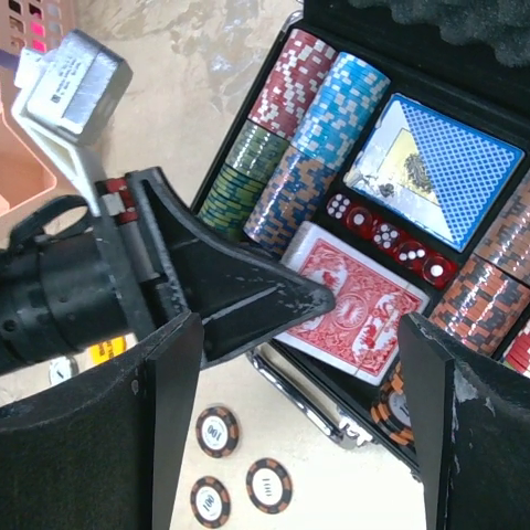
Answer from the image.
the red-backed card deck side relative to gripper (left/right) - right
